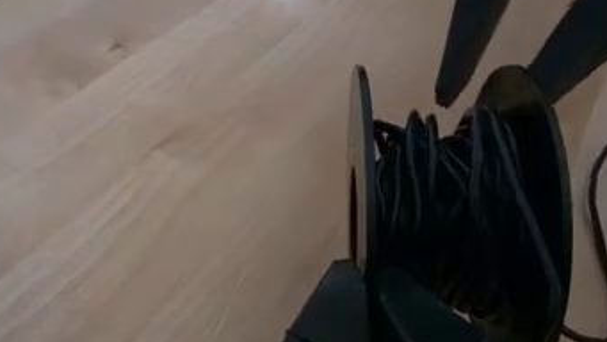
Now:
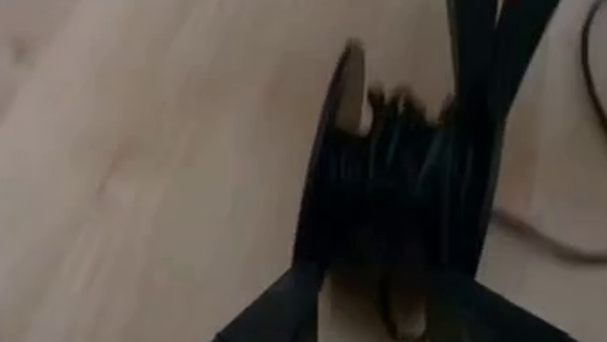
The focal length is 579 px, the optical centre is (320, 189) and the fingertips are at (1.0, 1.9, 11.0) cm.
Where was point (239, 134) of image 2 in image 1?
[281, 147]
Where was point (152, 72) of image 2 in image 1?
[224, 83]
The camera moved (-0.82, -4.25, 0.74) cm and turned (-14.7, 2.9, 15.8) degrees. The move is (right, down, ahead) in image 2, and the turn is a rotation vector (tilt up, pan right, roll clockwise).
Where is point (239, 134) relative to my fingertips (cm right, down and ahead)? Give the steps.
In image 1: (281, 147)
Lens distortion: small
With the camera's turn undone = (281, 147) rotated by (14.7, -2.9, -15.8) degrees = (217, 10)
Parallax in y = 10 − 134 = -124 px
Pixels from centre = 10 − 189 = -179 px
Depth = (focal length × move down − pixels from centre × move ahead) ÷ parallax = (579 × (-4.25) − (-179) × 0.74) ÷ (-124) = (-2460.75 − (-132.46)) ÷ (-124) = -2328.29 ÷ (-124) = 18.8 cm
Right of the camera = (x − centre x) × depth ÷ focal length = (239 − 320) × 18.8 ÷ 579 = -2.6 cm
Down from the camera = (y − centre y) × depth ÷ focal length = (134 − 189) × 18.8 ÷ 579 = -1.8 cm
From the fingertips = (right, down, depth) − fingertips = (-2.6, -1.8, 18.8) − (1.0, 1.9, 11.0) = (-3.6, -3.7, 7.8) cm
Between the fingers? no
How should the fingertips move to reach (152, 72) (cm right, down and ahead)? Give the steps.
In image 1: (224, 83)
Lens distortion: small
With the camera's turn undone = (224, 83) rotated by (14.7, -2.9, -15.8) degrees = (136, -43)
Parallax in y = -43 − 72 = -115 px
Pixels from centre = -43 − 189 = -232 px
Depth = (focal length × move down − pixels from centre × move ahead) ÷ parallax = (579 × (-4.25) − (-232) × 0.74) ÷ (-115) = (-2460.75 − (-171.68)) ÷ (-115) = -2289.07 ÷ (-115) = 19.9 cm
Right of the camera = (x − centre x) × depth ÷ focal length = (152 − 320) × 19.9 ÷ 579 = -5.8 cm
Down from the camera = (y − centre y) × depth ÷ focal length = (72 − 189) × 19.9 ÷ 579 = -4.0 cm
From the fingertips = (right, down, depth) − fingertips = (-5.8, -4.0, 19.9) − (1.0, 1.9, 11.0) = (-6.8, -5.9, 8.9) cm
Between the fingers? no
